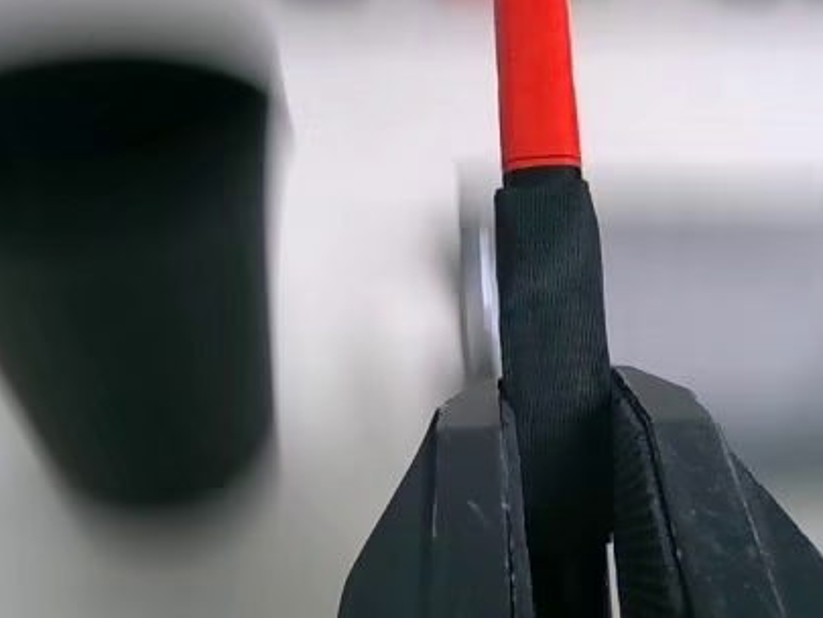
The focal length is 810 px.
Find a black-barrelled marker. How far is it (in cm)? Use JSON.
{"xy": [539, 104], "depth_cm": 11.2}
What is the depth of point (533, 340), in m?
0.100
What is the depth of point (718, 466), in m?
0.075
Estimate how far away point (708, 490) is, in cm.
7.1
